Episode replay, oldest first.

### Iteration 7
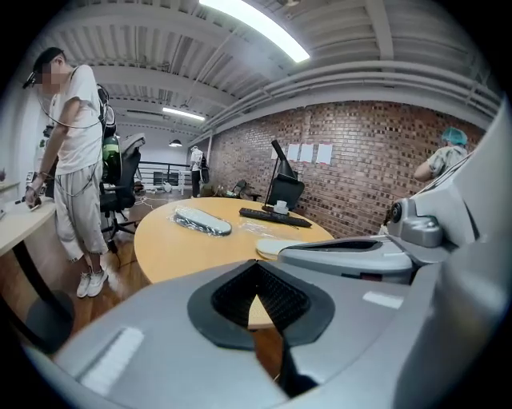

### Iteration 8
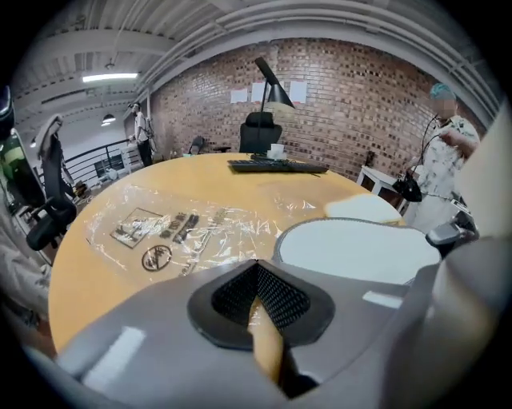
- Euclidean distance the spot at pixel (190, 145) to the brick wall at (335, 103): 2.8 m
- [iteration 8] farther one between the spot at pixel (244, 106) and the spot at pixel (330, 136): the spot at pixel (244, 106)
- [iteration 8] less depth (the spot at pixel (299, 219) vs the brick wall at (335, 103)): the spot at pixel (299, 219)
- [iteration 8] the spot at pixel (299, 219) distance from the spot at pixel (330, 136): 1.6 m
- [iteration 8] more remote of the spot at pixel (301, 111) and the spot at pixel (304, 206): the spot at pixel (301, 111)
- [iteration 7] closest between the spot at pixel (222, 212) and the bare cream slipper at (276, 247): the bare cream slipper at (276, 247)
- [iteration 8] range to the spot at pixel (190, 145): 2.4 m
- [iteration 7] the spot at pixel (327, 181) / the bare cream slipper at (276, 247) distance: 1.6 m
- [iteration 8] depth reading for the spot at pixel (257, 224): 0.2 m
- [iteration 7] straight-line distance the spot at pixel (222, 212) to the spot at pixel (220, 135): 4.3 m
